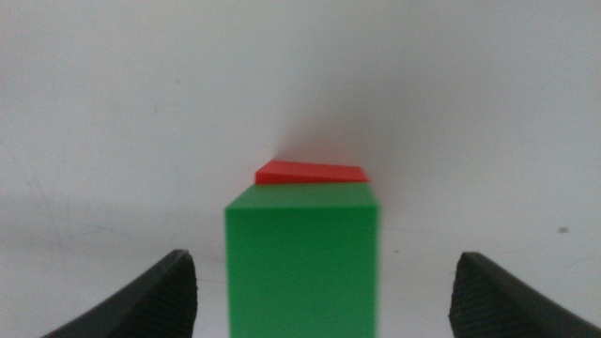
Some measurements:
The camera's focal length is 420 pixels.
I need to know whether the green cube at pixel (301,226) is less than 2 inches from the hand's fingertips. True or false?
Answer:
True
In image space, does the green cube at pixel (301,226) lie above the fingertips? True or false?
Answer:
True
